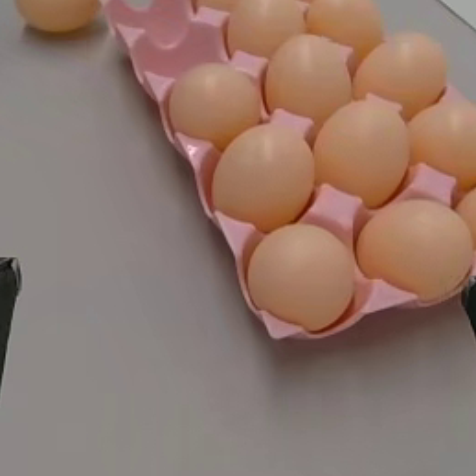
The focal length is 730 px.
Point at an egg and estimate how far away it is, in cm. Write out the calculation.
Location: (300, 278)
Edges: (254, 250), (351, 298)
Size in the image = √((351 − 254)² + (298 − 250)²) = 108 px
True size ≈ 3.9 cm
Depth = focal length × true size ÷ size in the image = 730 × 3.9 ÷ 108 = 26.4 cm
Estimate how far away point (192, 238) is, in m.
0.32
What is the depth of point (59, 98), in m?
0.37
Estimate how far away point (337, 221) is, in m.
0.28
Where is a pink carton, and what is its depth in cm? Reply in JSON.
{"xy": [164, 35], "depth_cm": 39.5}
